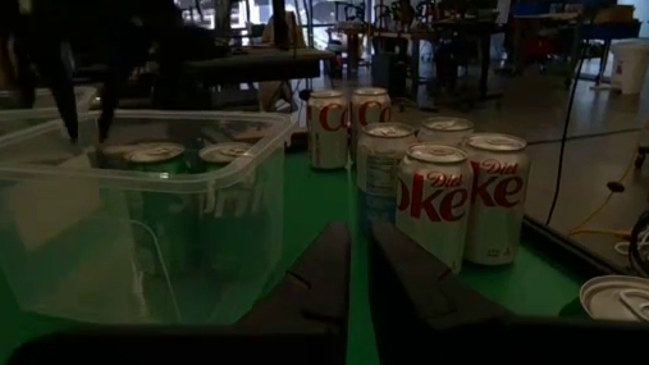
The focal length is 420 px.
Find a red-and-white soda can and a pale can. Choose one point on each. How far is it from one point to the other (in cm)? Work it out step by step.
Red-and-white soda can: pixel (501, 165), depth ≈ 36.7 cm
Pale can: pixel (327, 108), depth ≈ 64.2 cm
Gap in the image plane ≈ 16.6 cm
Depth gap = 64.2 - 36.7 = 27.5 cm
Distance = √(gap in the image plane² + depth gap²) = √(16.6² + 27.5²) = 32.1 cm
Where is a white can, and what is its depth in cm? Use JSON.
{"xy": [447, 131], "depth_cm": 43.5}
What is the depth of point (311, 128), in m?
0.664
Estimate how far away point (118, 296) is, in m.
0.296
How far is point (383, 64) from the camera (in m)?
4.699
